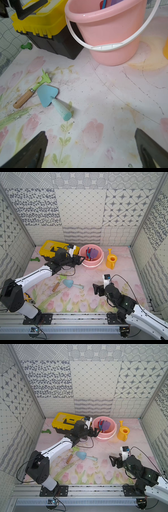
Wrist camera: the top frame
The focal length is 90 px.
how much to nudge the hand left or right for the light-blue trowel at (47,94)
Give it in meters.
Left by 0.162 meters.
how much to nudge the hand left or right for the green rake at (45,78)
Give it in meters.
Left by 0.194 meters.
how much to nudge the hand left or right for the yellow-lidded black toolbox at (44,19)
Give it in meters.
Left by 0.143 meters.
